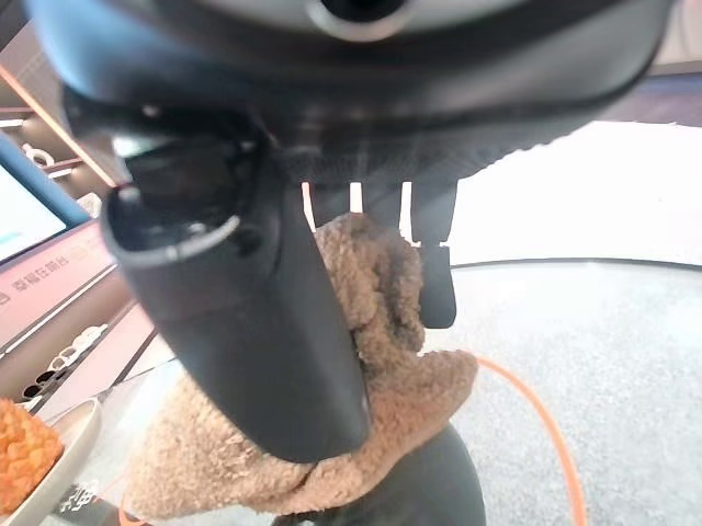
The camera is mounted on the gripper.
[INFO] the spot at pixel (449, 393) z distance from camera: 102 millimetres.
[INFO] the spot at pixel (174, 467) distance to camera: 111 millimetres.
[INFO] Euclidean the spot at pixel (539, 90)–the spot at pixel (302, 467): 108 millimetres.
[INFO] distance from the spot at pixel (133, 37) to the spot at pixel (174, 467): 122 millimetres.
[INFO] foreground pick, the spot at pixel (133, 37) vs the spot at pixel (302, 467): The spot at pixel (133, 37).
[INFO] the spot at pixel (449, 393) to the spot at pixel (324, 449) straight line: 43 millimetres.
